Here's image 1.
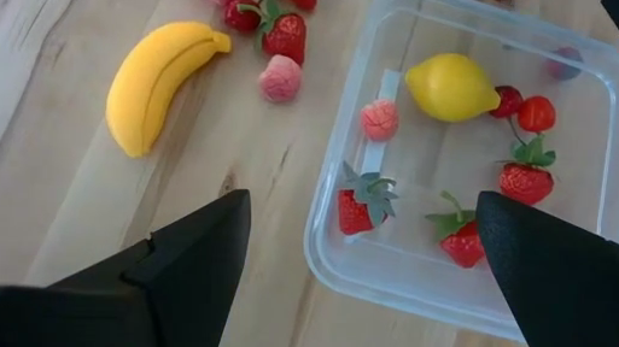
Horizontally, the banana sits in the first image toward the left.
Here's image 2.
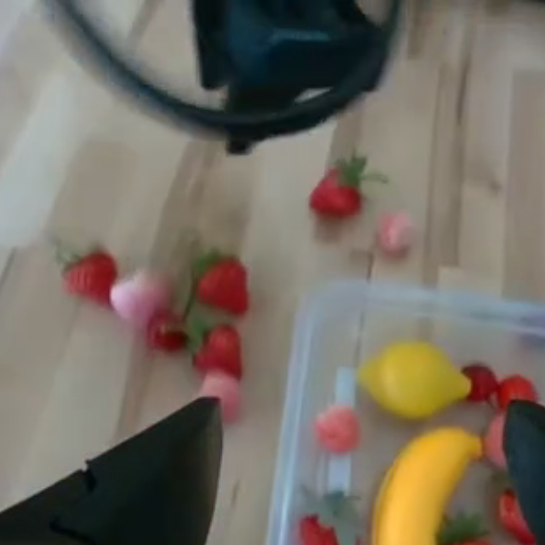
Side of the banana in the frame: right.
